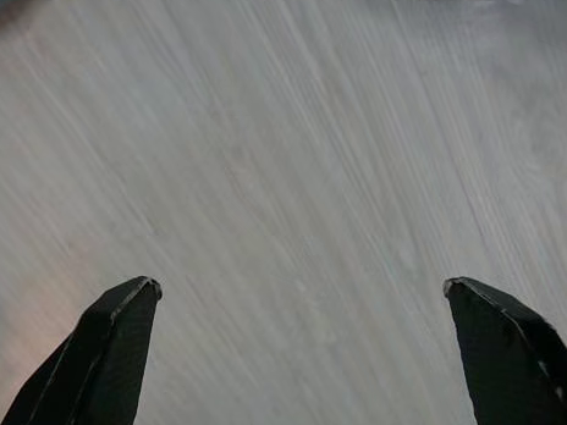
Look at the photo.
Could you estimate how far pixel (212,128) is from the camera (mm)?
546 mm

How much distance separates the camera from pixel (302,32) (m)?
0.445 m

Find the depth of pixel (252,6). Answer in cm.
44.9 cm

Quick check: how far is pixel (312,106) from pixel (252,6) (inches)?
4.1 in

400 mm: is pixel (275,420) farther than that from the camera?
yes

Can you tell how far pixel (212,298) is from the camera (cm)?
70.4 cm

